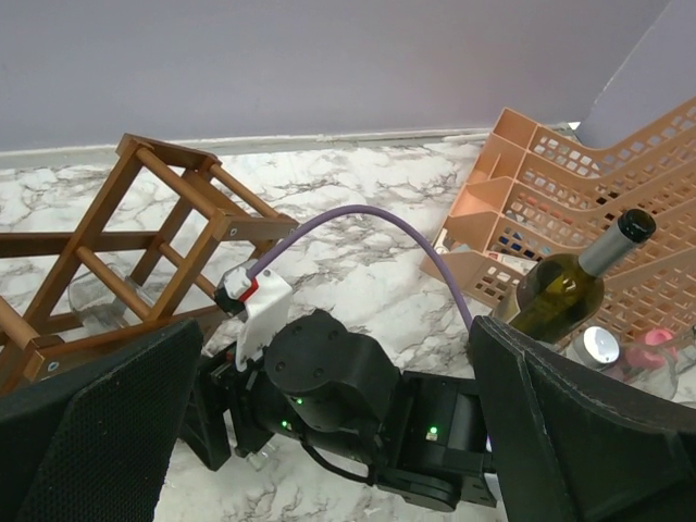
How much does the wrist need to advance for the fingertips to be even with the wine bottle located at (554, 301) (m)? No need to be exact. 0.19 m
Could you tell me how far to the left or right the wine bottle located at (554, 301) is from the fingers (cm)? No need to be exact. 20 cm to the right
